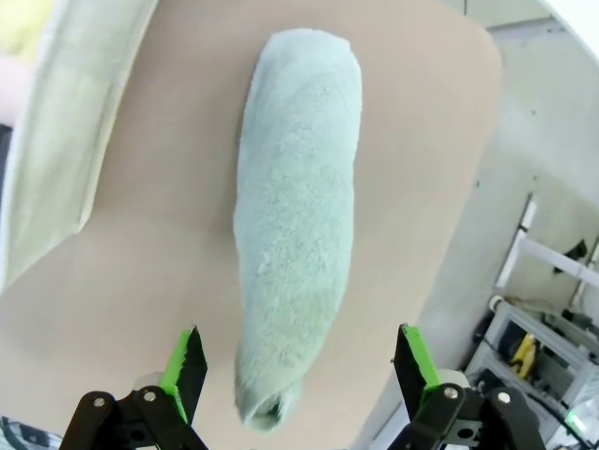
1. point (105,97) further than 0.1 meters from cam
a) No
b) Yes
b
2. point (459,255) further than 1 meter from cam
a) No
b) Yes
b
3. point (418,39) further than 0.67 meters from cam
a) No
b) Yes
a
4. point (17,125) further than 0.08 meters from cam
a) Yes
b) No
a
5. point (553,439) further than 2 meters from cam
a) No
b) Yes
a
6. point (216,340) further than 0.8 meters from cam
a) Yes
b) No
b
